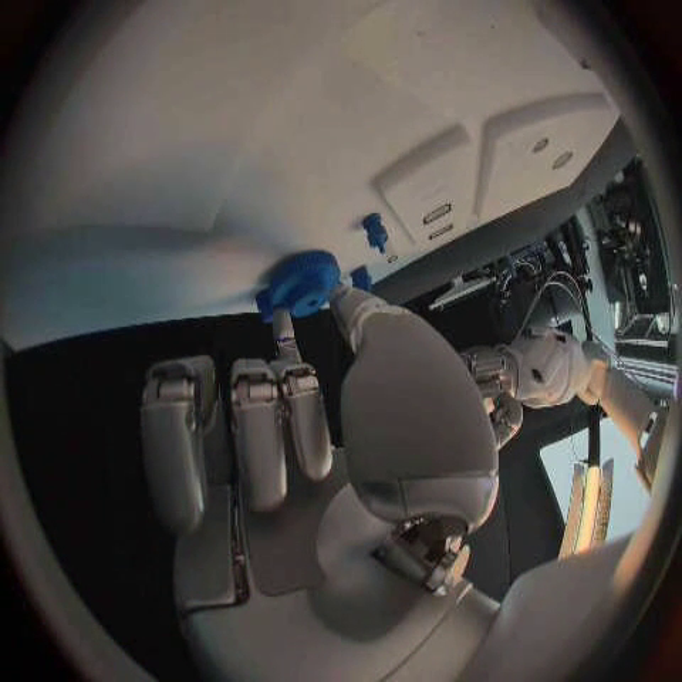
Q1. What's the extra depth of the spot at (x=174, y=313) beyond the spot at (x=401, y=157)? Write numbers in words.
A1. Two inches

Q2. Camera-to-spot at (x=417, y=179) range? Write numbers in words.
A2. Three inches

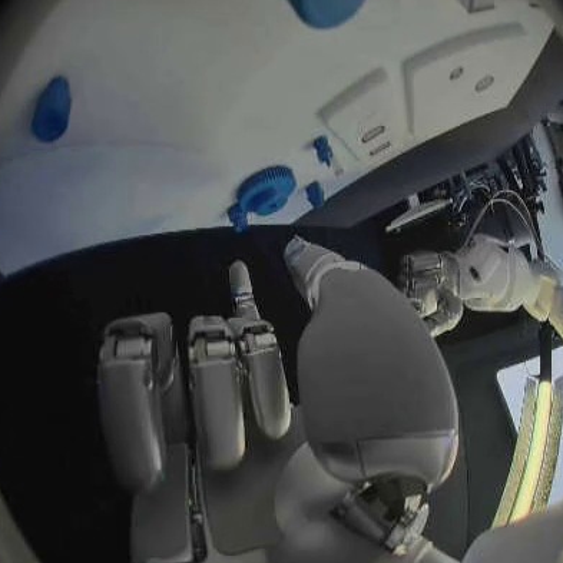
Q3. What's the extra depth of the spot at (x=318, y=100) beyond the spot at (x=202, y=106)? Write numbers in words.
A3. One inch

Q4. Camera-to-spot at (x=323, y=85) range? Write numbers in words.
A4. Four inches

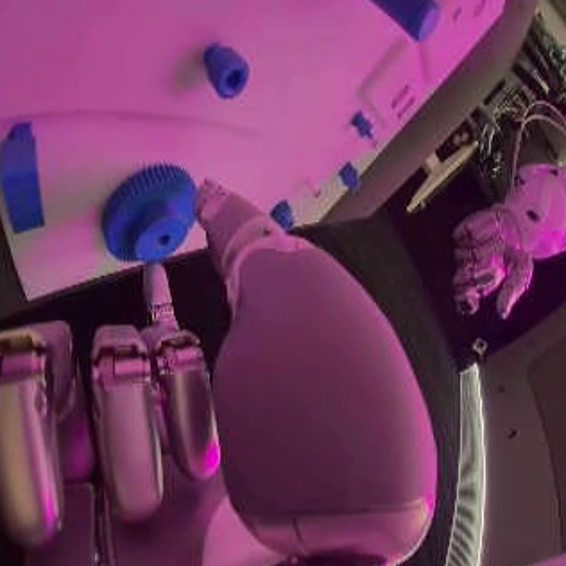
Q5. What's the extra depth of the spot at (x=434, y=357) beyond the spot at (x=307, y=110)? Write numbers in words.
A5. Sixty-one inches

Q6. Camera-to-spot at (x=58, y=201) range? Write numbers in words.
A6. Three inches

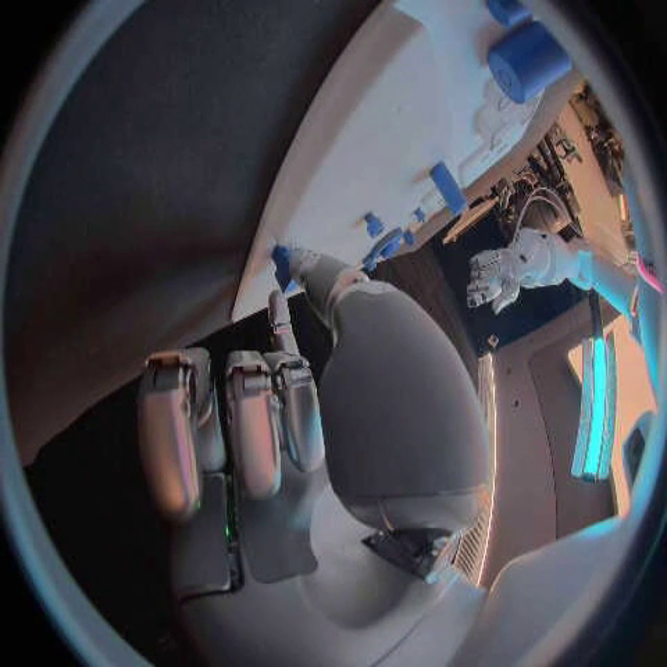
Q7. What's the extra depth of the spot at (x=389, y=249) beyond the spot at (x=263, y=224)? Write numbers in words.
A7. Seven inches

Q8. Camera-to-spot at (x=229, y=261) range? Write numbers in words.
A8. Four inches

